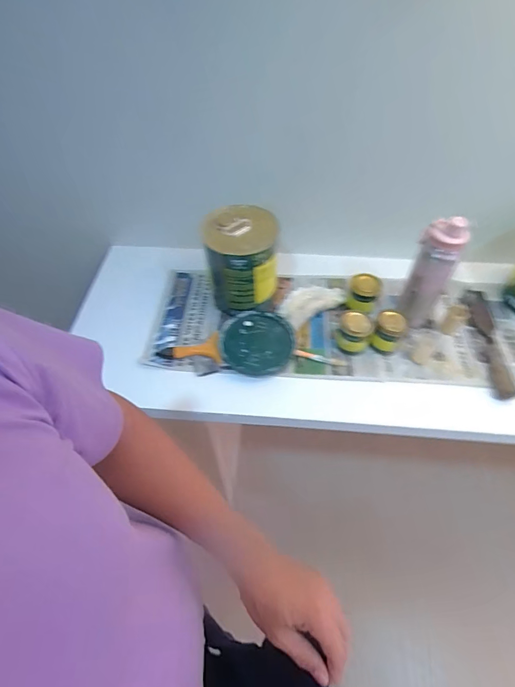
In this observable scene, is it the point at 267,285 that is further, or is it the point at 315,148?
the point at 267,285

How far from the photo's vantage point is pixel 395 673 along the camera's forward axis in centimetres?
109.1

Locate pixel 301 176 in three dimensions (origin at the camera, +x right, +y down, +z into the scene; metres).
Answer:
(0.081, -0.308, 0.702)

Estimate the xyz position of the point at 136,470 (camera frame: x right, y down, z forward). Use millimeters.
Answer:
(-128, 135, 405)

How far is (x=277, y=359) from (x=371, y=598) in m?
0.934

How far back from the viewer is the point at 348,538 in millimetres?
1303

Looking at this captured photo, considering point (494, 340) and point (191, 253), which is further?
point (191, 253)

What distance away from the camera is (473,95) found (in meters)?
0.667

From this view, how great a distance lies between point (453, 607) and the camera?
116.1 cm

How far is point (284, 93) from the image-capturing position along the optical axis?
1.436 ft

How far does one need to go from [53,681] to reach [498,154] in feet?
3.406

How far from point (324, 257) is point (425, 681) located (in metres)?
1.210

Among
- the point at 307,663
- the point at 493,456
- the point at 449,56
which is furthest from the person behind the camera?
the point at 493,456

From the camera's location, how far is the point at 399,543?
1283mm

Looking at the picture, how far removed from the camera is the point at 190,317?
890 mm

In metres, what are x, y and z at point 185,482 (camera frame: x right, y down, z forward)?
(-0.080, 0.156, 0.428)

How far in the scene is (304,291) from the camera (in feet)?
3.016

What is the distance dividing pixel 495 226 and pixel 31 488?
111.2cm

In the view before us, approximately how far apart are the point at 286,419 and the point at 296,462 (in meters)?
0.719

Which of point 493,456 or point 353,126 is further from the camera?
point 493,456

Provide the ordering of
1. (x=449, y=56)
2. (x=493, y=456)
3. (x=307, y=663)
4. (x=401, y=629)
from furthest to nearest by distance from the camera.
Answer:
1. (x=493, y=456)
2. (x=401, y=629)
3. (x=449, y=56)
4. (x=307, y=663)

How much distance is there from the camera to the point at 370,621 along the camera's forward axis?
117.6 centimetres

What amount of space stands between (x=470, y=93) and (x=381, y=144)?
170 mm
